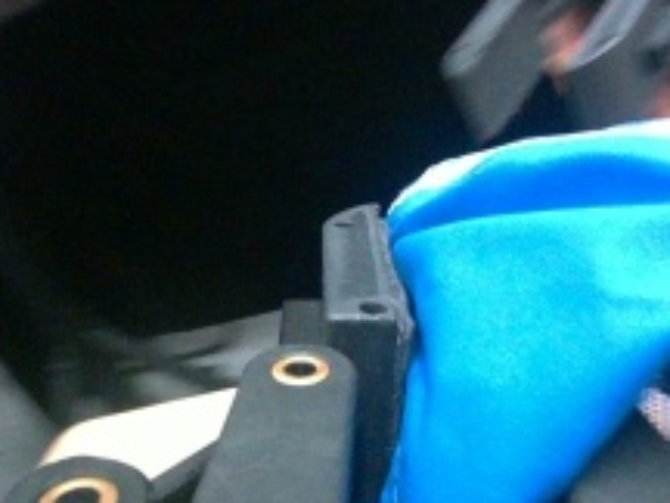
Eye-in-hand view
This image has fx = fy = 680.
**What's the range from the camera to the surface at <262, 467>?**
6.1 centimetres

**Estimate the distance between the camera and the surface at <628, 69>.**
16.4 centimetres

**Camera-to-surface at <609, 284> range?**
6.7 centimetres

